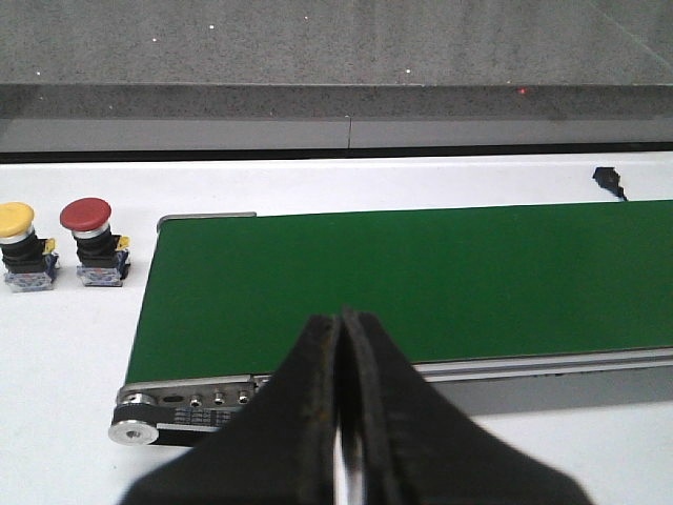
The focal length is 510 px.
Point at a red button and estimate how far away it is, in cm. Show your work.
Position in the image: (85, 215)
Edge pixels: (60, 214), (109, 214)
Apparent size = 109 − 60 = 49 px
True size ≈ 3.7 cm
Distance = focal length × true size ÷ apparent size = 510 × 3.7 ÷ 49 = 38.5 cm
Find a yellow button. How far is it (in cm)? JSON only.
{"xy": [17, 215], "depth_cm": 41.2}
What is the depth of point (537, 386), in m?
0.399
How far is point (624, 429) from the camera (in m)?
0.374
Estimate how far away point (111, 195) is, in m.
0.552
